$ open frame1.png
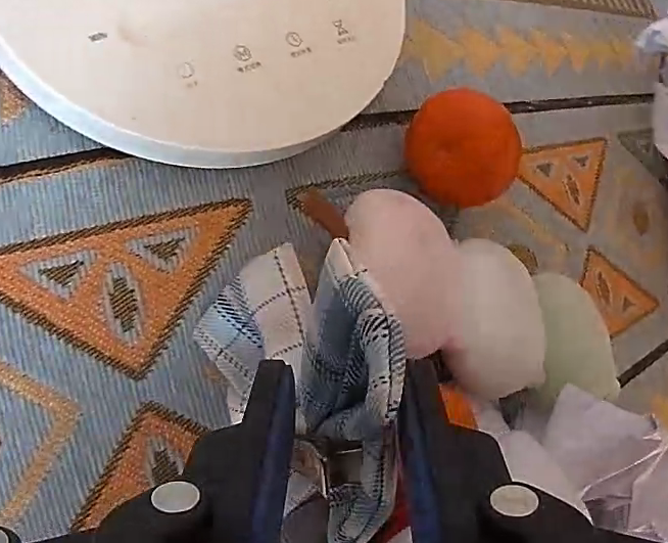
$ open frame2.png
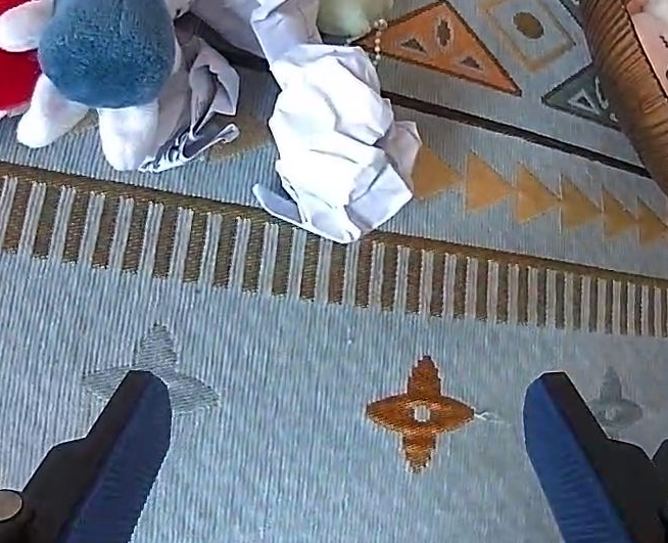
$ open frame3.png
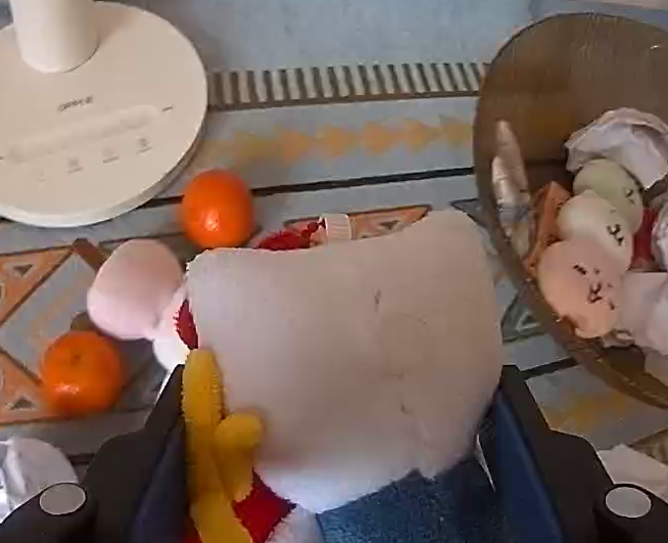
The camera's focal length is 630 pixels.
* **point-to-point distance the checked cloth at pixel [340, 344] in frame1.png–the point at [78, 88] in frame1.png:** 3.7 inches.
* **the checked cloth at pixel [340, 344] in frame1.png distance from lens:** 5.0 inches.
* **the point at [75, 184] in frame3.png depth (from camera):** 12.0 inches.
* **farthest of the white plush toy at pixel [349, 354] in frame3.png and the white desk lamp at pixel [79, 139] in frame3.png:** The white desk lamp.
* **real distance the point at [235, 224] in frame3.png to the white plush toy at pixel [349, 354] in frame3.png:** 8.2 inches.
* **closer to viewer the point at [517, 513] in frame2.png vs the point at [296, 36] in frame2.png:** The point at [296, 36] in frame2.png.
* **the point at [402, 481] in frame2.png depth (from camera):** 8.9 inches.
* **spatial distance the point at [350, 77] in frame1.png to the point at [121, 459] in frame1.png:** 5.3 inches.
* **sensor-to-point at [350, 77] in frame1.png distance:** 7.7 inches.
